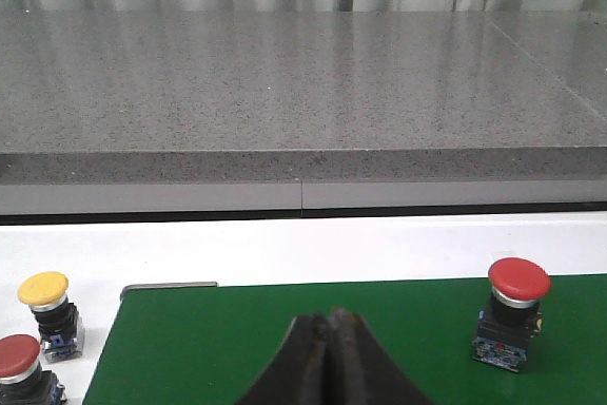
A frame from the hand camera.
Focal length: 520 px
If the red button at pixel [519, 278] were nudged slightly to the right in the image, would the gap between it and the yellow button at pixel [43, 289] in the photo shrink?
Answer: no
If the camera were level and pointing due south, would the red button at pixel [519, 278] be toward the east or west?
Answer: west
